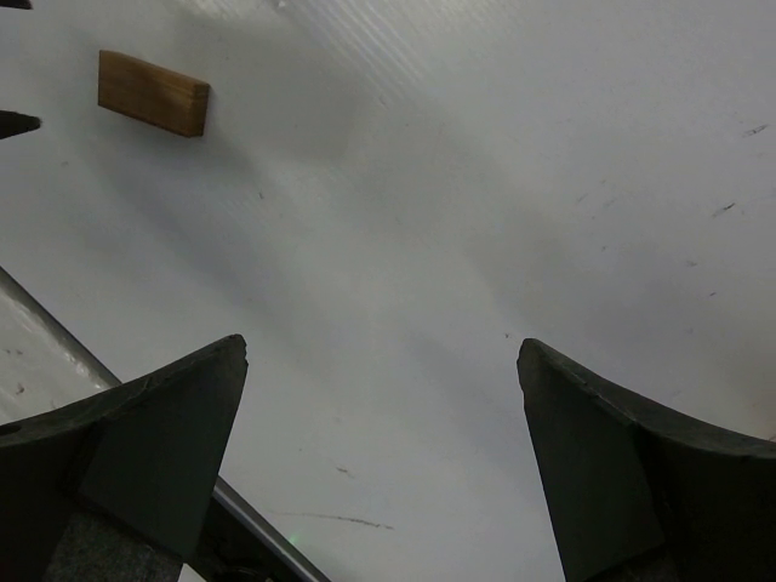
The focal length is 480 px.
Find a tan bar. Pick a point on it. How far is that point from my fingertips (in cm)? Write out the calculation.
Where the fingertips would meet: at (380, 347), depth ~ 14.9 cm
Tan bar: at (153, 92), depth ~ 25.7 cm
Ahead = object depth - fingertip depth = 25.7 - 14.9 = 10.8 cm
Right of the fingertips ~ -12.8 cm
Down from the fingertips ~ -12.5 cm
Straight-line distance = sqrt(ahead**2 + right**2 + down**2) = sqrt(10.8**2 + (-12.8)**2 + (-12.5)**2) = 20.9 cm
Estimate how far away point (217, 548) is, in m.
0.384
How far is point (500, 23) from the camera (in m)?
0.220
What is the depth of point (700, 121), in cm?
21.5
